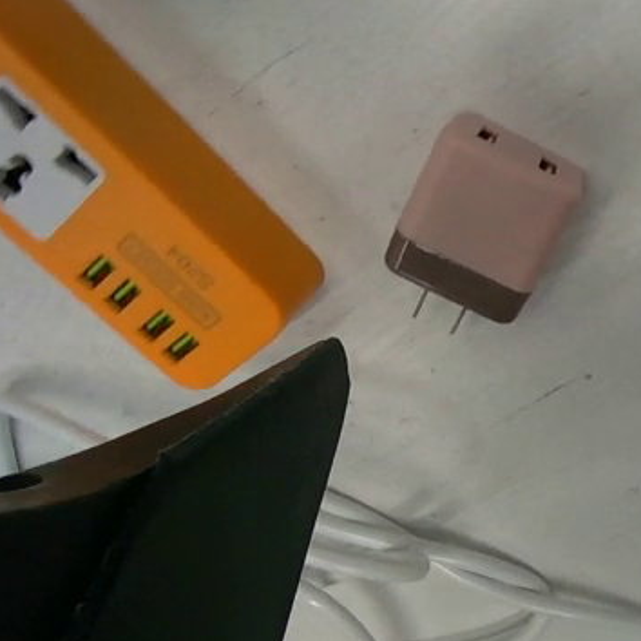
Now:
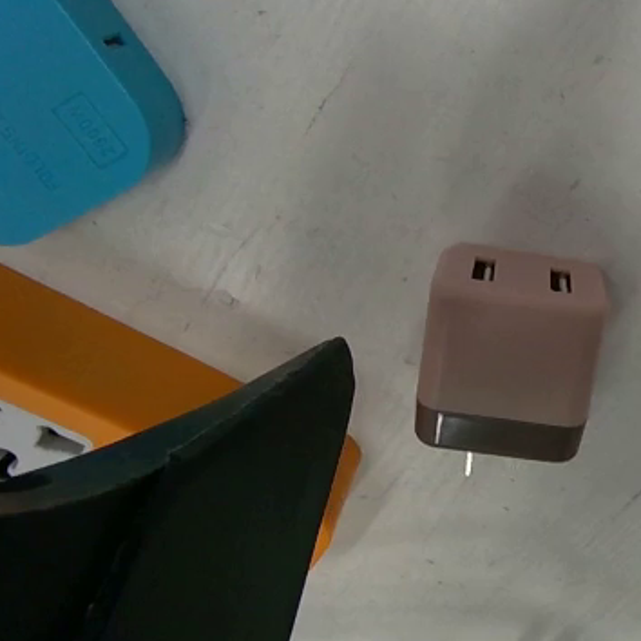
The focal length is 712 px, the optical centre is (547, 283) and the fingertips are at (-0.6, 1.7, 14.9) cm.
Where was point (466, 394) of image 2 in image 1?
[439, 233]
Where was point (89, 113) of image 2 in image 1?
out of view
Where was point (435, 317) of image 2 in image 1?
[433, 159]
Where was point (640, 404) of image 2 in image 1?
[577, 309]
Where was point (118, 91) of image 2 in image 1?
out of view
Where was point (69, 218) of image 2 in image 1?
out of view
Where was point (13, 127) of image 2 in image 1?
out of view
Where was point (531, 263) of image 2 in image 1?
[527, 146]
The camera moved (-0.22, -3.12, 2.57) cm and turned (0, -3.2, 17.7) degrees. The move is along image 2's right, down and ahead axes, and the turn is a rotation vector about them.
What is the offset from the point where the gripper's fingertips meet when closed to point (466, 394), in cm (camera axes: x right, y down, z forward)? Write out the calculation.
Match in image 1: (439, 233)
Lens distortion: small
With the camera's turn undone = (439, 233) rotated by (0, 3.2, -17.7) degrees = (469, 262)
Shift in y = 262 - 394 = -132 px
Pixels from centre = 262 - 283 = -21 px
Depth = (focal length · move down - pixels from centre · move ahead) / shift = (712 · (-3.12) - (-21) · 2.57) / (-132) = (-2221.44 - (-53.97)) / (-132) = -2167.47 / (-132) = 16.4 cm
Right of the camera = (x - centre x) · depth / focal length = (466 - 547) · 16.4 / 712 = -1.9 cm
Down from the camera = (y - centre y) · depth / focal length = (394 - 283) · 16.4 / 712 = 2.6 cm
From the fingertips = (right, down, depth) - fingertips = (-1.9, 2.6, 16.4) - (-0.6, 1.7, 14.9) = (-1.3, 0.9, 1.5) cm
If I closed now, would that point be between the fingertips? maybe
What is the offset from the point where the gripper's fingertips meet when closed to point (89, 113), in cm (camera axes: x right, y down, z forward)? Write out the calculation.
Match in image 1: out of view, so can't triangulate
Depth ≈ 14.4 cm
Right of the camera ≈ -9.4 cm
Down from the camera ≈ -3.5 cm
From the fingertips = (right, down, depth) - fingertips = (-9.4, -3.5, 14.4) - (-0.6, 1.7, 14.9) = (-8.8, -5.2, -0.5) cm
If I closed now, would that point be between the fingertips? no
